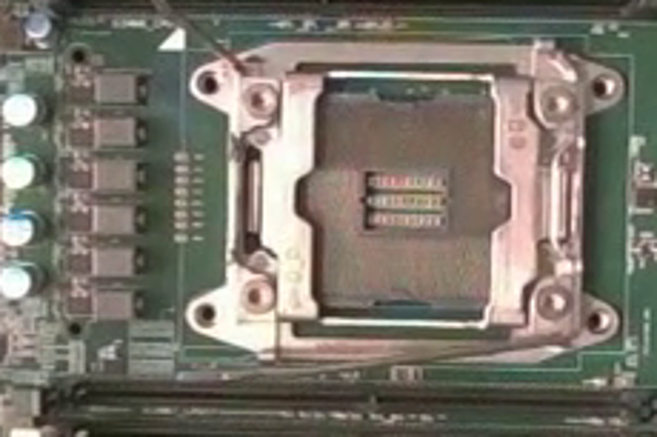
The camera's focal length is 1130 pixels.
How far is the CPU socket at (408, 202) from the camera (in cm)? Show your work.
True span ≈ 8.3 cm
Edges: (229, 202), (581, 202)
Span in pixels = 581 - 229 = 352 px
Depth = focal length · true span / span in pixels = 1130 · 8.3 / 352 = 26.6 cm
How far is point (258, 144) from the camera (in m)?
0.271
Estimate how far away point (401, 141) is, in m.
0.270
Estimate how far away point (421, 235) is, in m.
0.270
